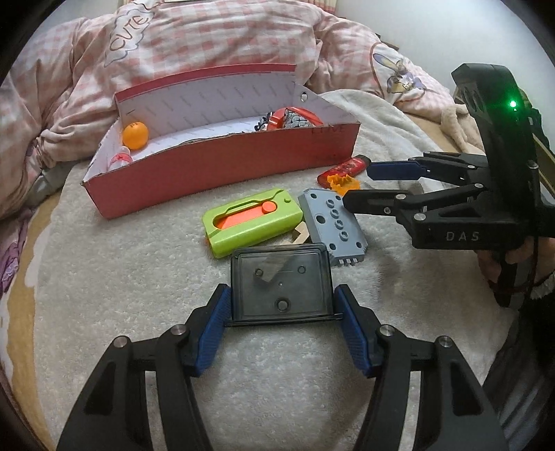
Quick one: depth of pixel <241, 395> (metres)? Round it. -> It's roughly 0.09 m from the lens.
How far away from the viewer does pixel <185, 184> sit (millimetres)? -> Its depth is about 169 mm.
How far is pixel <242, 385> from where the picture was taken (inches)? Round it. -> Pixel <242, 385> sits about 4 in away.
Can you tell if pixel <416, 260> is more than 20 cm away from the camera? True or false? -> False.
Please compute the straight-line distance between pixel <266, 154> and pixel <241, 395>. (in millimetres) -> Straight line: 184 mm.
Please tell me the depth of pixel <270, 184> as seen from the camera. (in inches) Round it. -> Estimated at 8 in.
